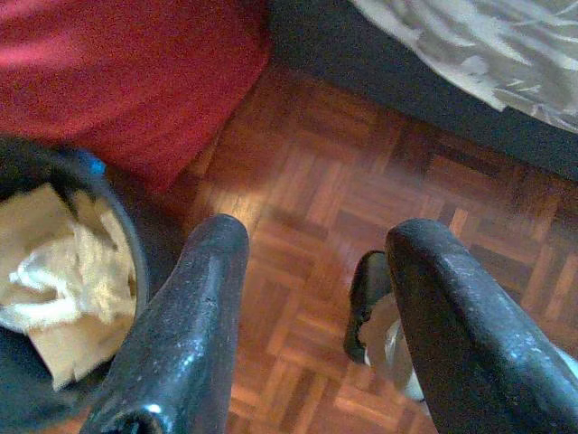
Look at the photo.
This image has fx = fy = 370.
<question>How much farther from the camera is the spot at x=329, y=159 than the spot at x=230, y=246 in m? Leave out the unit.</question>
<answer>0.590</answer>
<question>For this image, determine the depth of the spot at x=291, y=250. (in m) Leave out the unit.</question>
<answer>0.676</answer>
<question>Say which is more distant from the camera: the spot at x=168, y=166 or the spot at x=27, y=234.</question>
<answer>spot at x=168, y=166</answer>
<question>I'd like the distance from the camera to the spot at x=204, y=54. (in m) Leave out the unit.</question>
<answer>0.466</answer>
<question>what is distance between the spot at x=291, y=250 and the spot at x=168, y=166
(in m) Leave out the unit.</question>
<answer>0.261</answer>
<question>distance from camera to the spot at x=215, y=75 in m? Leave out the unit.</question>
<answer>0.516</answer>
